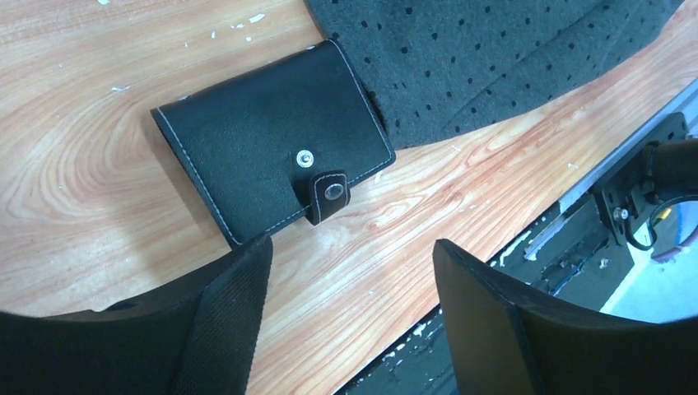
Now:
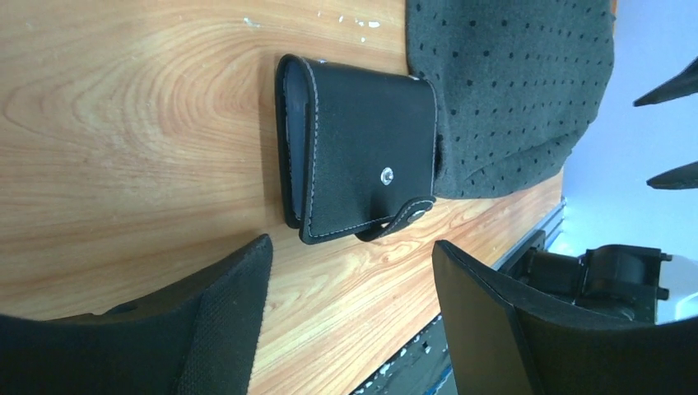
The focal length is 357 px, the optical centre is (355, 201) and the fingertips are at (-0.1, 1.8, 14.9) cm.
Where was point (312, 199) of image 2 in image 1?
[221, 216]
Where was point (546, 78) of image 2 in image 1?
out of view
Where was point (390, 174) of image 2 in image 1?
[308, 155]
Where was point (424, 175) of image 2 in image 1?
[363, 138]
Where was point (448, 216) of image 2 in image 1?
[459, 155]
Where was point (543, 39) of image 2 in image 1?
out of view
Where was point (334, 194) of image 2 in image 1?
[244, 203]
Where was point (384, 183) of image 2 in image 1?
[304, 166]
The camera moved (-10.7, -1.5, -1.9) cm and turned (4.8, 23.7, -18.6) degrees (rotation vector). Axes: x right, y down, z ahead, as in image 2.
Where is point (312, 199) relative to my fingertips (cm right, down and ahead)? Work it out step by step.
In image 1: (221, 216)
Lens distortion: small
Corrected for the turn = (221, 216) rotated by (-4.8, -23.7, 18.6) degrees = (7, 169)
Disparity in x = 7 - 312 = -305 px
Pixels from centre = 7 - 355 = -348 px
Depth = (focal length × move right - pixels from centre × move ahead) / disparity = (357 × (-10.7) - (-348) × (-1.9)) / (-305) = (-3819.9 - 661.2) / (-305) = -4481.1 / (-305) = 14.7 cm
Right of the camera = (x - centre x) × depth / focal length = (312 - 355) × 14.7 / 357 = -1.8 cm
Down from the camera = (y - centre y) × depth / focal length = (199 - 201) × 14.7 / 357 = -0.1 cm
From the fingertips = (right, down, depth) - fingertips = (-1.8, -0.1, 14.7) - (-0.1, 1.8, 14.9) = (-1.7, -1.9, -0.2) cm
Would the fingertips close on that exact spot? maybe
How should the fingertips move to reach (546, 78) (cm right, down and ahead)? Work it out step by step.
In image 1: out of view, so can't triangulate
Depth by eye ≈ 30.8 cm
Right of the camera ≈ 16.7 cm
Down from the camera ≈ -10.7 cm
From the fingertips = (right, down, depth) - fingertips = (16.7, -10.7, 30.8) - (-0.1, 1.8, 14.9) = (16.8, -12.5, 15.9) cm
Would the fingertips close on that exact spot? no
